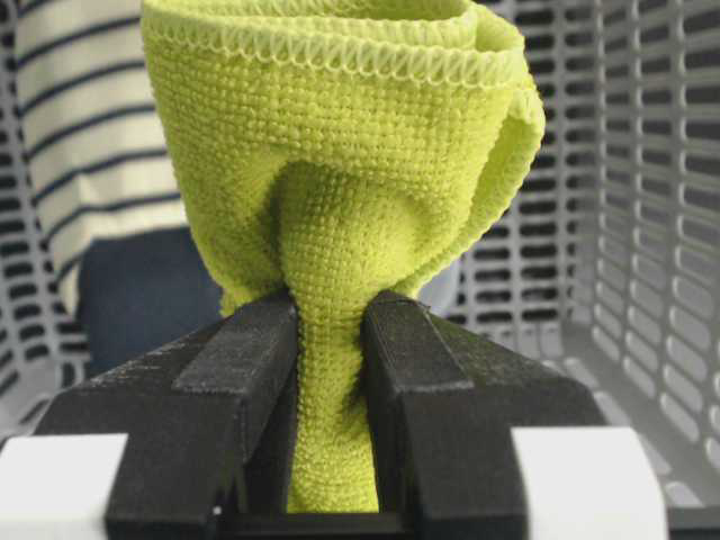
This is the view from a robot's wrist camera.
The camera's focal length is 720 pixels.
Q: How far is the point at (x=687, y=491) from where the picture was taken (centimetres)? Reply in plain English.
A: Roughly 32.6 cm.
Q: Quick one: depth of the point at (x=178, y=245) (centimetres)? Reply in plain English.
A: 35.6 cm or so.
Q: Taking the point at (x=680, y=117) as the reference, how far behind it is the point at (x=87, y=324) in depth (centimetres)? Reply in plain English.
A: Depth difference is 5.2 cm.
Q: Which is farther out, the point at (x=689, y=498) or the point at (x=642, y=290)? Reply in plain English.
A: That would be the point at (x=642, y=290).
